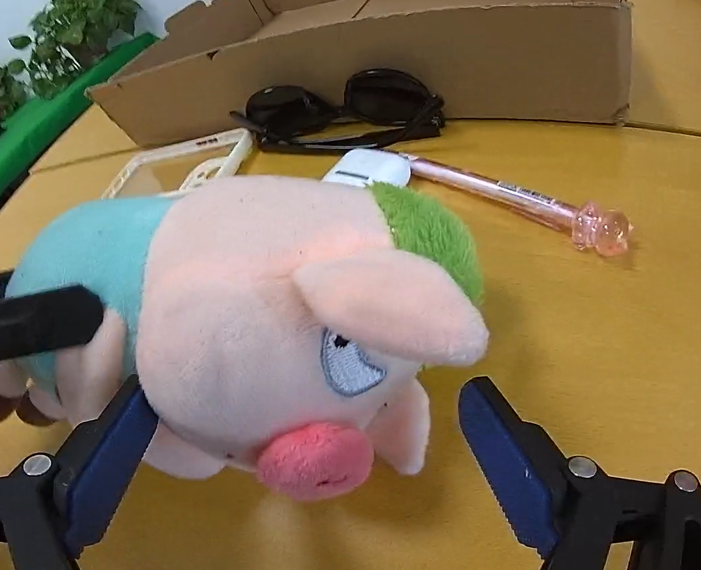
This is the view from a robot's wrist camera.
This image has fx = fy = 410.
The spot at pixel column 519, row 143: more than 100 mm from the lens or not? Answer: Yes
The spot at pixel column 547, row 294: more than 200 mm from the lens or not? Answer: No
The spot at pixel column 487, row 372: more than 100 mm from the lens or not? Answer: Yes
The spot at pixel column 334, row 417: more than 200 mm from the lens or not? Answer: No
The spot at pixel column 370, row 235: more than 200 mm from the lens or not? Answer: No
